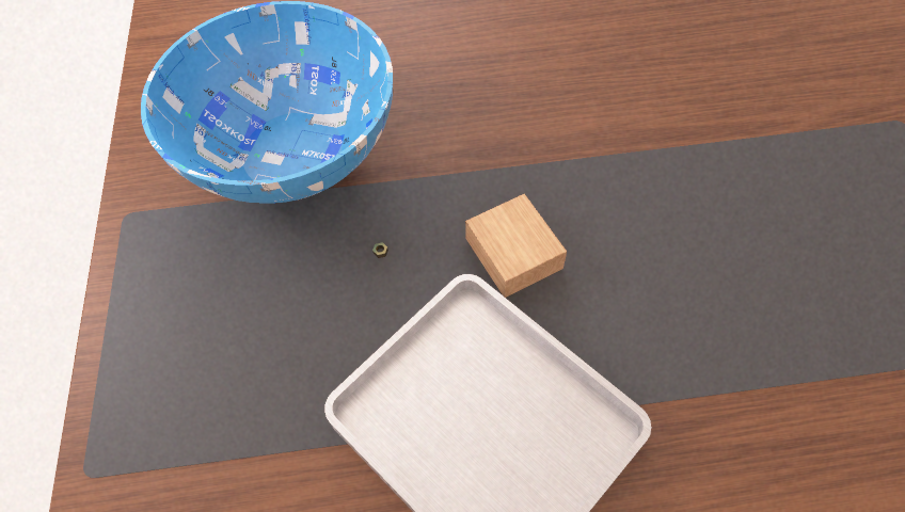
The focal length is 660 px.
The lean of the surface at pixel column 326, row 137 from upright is 90 degrees.
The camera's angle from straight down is 31 degrees.
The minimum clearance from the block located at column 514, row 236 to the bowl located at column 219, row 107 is 3.3 in.
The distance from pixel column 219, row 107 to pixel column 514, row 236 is 10.2 in.
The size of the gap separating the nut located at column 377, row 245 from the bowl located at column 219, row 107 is 2.0 in.
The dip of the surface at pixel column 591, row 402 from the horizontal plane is 0 degrees.
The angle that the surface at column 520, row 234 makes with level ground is 0 degrees.
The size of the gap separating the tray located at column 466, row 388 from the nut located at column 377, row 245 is 2.2 in.
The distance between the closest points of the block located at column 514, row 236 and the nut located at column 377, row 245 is 2.3 in.
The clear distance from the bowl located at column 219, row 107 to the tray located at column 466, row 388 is 4.1 in.
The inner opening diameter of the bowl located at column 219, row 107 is 6.7 in.
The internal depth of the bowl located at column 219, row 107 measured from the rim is 2.8 in.
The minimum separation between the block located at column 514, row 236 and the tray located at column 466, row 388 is 0.3 in.
